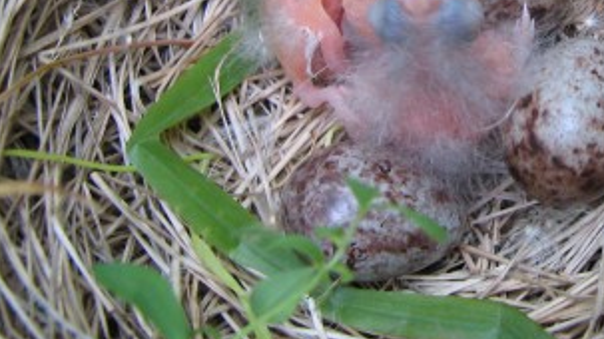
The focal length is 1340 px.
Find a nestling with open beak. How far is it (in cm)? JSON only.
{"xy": [393, 42], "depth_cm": 14.3}
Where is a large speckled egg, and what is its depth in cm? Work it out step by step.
Pixel: (381, 222)
Endpoints: (288, 182), (459, 238)
Apparent span = sqrt((459 - 288)^2 + (238 - 182)^2) = 180 px
True span: about 1.8 cm
Distance = focal length * true span / apparent span = 1340 * 1.8 / 180 = 13.4 cm
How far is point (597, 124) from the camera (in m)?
0.13
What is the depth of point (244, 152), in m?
0.15
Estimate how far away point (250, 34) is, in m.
0.15
